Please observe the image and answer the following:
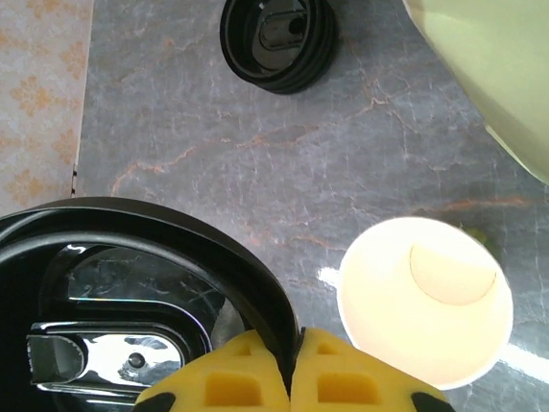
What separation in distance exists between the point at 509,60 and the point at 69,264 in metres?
0.113

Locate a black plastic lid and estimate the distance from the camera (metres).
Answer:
(125, 308), 0.105 metres

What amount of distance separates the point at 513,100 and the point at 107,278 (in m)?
0.112

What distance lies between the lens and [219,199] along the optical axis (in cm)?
41.3

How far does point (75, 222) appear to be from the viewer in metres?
0.078

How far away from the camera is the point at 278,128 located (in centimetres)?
36.2

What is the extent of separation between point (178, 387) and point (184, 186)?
392mm

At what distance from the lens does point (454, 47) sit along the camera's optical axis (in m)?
0.083

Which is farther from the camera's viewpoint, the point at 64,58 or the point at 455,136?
the point at 64,58

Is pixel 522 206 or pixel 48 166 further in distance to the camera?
pixel 48 166

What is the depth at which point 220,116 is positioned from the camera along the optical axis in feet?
1.331

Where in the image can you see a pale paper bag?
[517, 67]

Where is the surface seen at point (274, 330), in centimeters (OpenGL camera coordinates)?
(0.0, -2.6, -7.9)

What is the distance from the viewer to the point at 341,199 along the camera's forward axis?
1.075ft

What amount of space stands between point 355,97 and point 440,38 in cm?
23.9

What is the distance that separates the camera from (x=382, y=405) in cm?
5.9

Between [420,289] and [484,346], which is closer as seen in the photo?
[484,346]

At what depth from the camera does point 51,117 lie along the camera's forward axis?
612 millimetres

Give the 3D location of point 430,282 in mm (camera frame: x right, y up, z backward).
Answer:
(120, -59, -281)
